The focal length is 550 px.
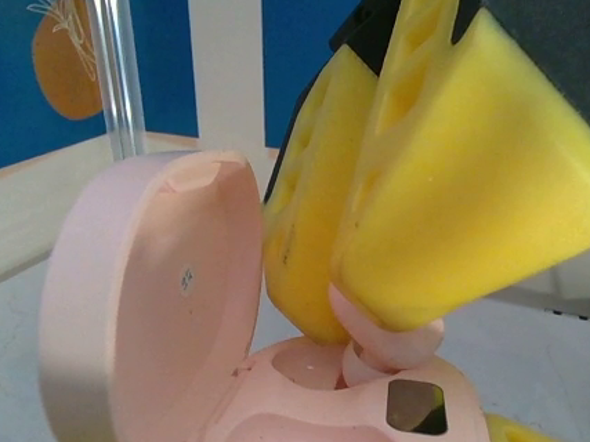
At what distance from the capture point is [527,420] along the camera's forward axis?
1.476 feet

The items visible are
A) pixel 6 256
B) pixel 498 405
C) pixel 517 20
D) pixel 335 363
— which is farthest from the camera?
pixel 6 256

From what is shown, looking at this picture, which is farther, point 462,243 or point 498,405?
point 498,405

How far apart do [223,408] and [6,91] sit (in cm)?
72.5

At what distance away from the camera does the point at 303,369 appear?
90 mm

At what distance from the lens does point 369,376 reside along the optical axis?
0.279ft

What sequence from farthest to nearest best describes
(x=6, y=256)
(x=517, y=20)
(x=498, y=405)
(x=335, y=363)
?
(x=6, y=256)
(x=498, y=405)
(x=335, y=363)
(x=517, y=20)

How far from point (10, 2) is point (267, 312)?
48.2cm

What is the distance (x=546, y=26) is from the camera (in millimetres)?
66

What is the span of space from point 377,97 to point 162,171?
36 millimetres

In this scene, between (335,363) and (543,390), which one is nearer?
(335,363)

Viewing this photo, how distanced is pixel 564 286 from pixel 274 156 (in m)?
0.429

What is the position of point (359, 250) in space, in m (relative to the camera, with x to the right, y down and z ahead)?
(0.009, 0.004, 0.072)

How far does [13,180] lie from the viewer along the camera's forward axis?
2.360 feet

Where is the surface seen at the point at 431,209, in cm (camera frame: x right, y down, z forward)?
(1.7, -0.1, 6.8)

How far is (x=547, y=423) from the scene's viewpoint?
0.446 meters

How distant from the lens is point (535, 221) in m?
0.066

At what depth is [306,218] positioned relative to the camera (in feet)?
0.311

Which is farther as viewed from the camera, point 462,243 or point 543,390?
point 543,390

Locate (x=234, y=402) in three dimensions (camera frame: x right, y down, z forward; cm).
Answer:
(-0.9, 2.7, 8.0)

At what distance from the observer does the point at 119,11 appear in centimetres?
79.4

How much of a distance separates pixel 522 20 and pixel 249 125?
2.409 ft
